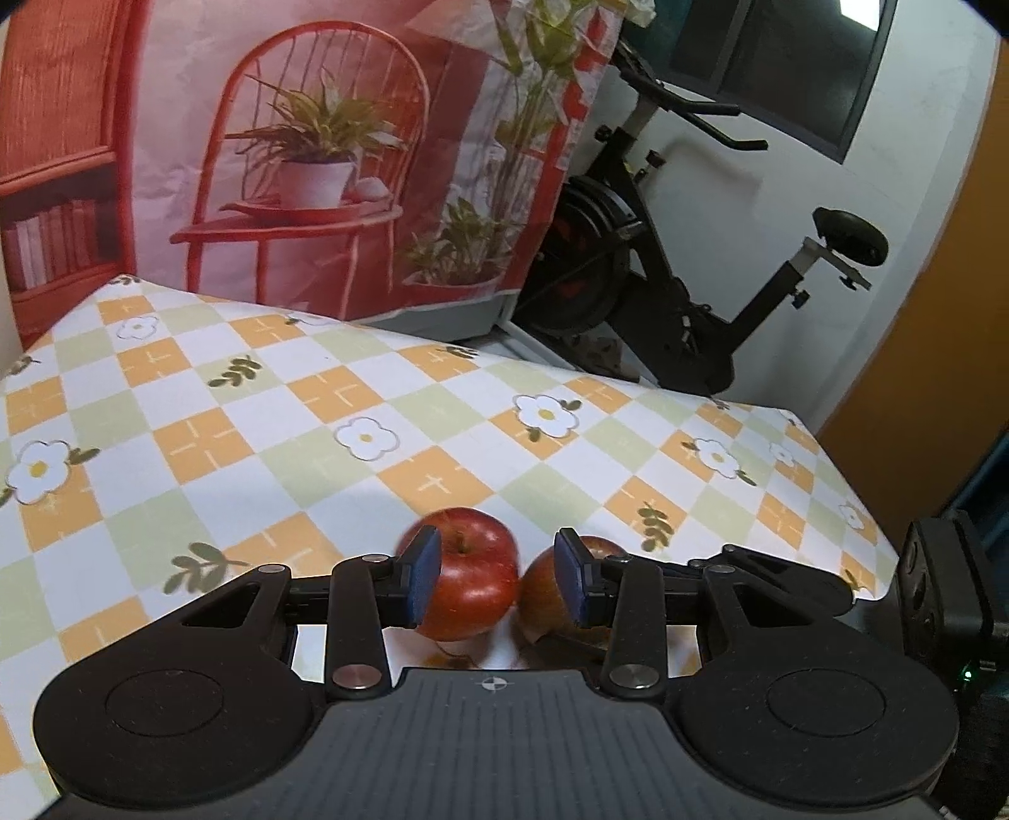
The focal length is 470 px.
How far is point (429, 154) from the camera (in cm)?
81.3
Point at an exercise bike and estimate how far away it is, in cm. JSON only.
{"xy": [583, 283], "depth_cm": 131.1}
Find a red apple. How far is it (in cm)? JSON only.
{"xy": [478, 582], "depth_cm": 19.6}
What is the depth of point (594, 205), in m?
1.187
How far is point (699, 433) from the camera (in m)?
0.456
